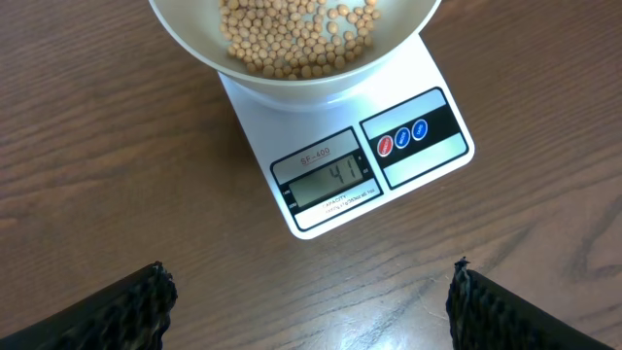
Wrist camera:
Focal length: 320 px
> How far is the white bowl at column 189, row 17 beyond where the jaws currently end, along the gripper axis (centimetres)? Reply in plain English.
The forward distance from the fingertips along the gripper's pointing direction to the white bowl is 14.7 cm.
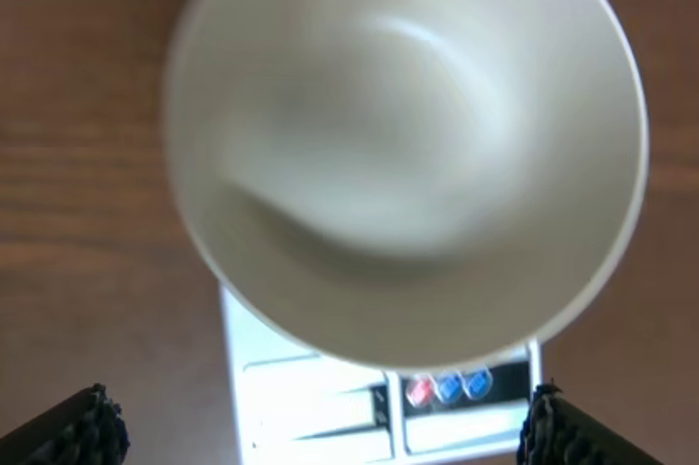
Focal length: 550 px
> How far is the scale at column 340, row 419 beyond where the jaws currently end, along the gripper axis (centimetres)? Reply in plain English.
The forward distance from the fingertips along the gripper's pointing direction to the scale at column 340, row 419 is 12.3 cm.
